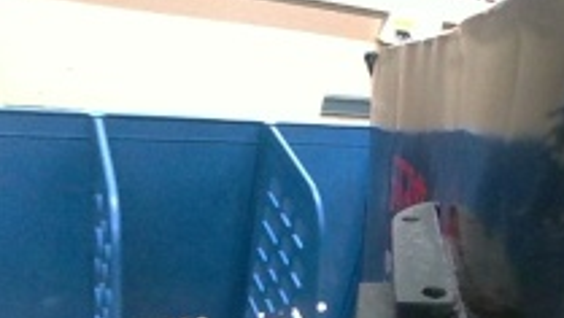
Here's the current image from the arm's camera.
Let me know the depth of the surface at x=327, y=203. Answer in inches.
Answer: I'd estimate 14.2 in.
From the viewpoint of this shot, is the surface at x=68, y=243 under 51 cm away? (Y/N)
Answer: Y
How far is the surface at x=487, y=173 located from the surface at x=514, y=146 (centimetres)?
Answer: My estimate is 1.0 cm.
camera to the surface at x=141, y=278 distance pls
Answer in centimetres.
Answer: 34.4 cm, roughly.
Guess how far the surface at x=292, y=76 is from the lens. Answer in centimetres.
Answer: The depth is 165.3 cm.
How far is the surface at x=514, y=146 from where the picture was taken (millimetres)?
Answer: Close to 73 mm.
